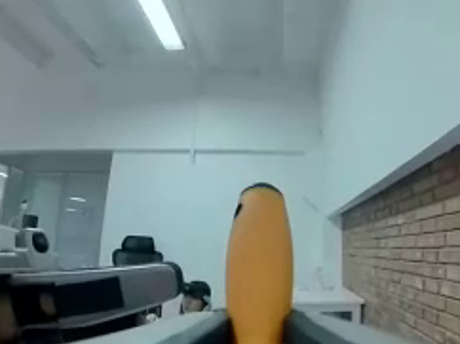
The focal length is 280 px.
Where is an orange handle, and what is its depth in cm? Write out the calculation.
Pixel: (259, 265)
Edge pixels: (226, 308), (289, 309)
Size in pixels = √((289 − 226)² + (309 − 308)²) = 63 px
Physical size ≈ 2.4 cm
Depth = focal length × physical size ÷ size in pixels = 280 × 2.4 ÷ 63 = 10.7 cm
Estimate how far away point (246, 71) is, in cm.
337.2
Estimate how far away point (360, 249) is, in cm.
206.5
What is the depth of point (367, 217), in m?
1.91
